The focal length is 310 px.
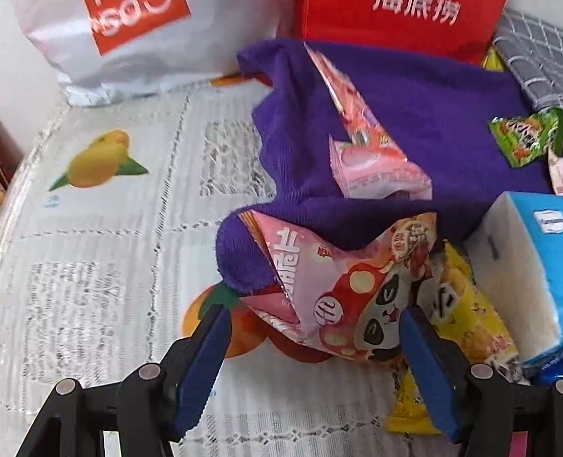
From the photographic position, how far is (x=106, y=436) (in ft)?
0.374

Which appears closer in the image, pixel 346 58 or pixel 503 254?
pixel 503 254

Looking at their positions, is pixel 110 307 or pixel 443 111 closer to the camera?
pixel 110 307

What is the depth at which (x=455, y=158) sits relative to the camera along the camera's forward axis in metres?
0.219

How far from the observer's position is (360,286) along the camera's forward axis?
11.2 centimetres

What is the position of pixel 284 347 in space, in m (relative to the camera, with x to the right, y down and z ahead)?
(0.001, 0.059, 0.145)

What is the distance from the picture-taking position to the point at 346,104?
215 millimetres

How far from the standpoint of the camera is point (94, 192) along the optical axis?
197 mm

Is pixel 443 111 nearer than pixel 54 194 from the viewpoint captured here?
No

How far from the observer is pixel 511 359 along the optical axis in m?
0.088

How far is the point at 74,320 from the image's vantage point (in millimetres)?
147

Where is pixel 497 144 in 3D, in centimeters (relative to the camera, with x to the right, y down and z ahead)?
(20.2, -8.2, 23.4)

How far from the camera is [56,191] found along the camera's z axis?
0.197 metres

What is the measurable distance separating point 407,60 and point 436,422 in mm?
316

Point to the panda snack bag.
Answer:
(346, 284)

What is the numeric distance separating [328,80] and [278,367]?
8.01 inches

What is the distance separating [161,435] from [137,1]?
28.0cm

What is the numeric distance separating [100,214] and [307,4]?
25.4cm
